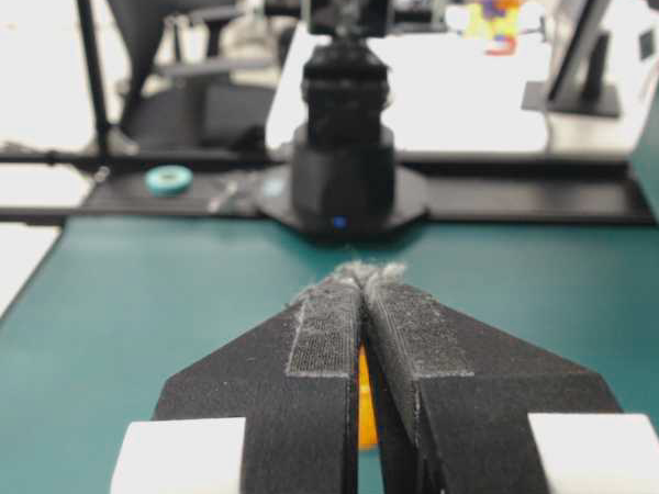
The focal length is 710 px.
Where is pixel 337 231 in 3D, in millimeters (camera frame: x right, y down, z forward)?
(8, -16, 720)

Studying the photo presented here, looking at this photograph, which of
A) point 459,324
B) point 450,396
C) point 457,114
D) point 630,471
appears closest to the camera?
point 630,471

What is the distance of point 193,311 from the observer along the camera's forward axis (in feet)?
2.100

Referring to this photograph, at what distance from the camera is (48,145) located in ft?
3.305

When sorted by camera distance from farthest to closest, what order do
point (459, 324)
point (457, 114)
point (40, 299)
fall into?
point (457, 114) > point (40, 299) > point (459, 324)

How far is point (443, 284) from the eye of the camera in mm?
670

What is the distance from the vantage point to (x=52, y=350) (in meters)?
0.588

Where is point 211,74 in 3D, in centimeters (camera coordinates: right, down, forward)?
(-26.9, -39.4, 163.5)

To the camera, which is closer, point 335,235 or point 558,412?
point 558,412

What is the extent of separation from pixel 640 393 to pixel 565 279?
2.072 feet

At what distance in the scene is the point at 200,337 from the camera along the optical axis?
60.6 centimetres

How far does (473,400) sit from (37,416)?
0.492 metres

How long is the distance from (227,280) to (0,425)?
243mm

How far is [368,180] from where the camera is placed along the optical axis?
726 mm

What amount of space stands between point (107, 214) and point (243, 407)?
74.5 centimetres

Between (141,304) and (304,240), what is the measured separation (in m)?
0.190

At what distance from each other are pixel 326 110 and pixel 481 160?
0.937 feet

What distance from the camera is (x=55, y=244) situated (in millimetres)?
743

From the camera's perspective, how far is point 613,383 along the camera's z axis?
91mm

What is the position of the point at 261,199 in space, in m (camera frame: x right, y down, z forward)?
(-0.074, -0.052, 0.784)

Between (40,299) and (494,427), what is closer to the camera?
(494,427)

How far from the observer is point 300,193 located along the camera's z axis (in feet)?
2.476

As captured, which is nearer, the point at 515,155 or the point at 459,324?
the point at 459,324
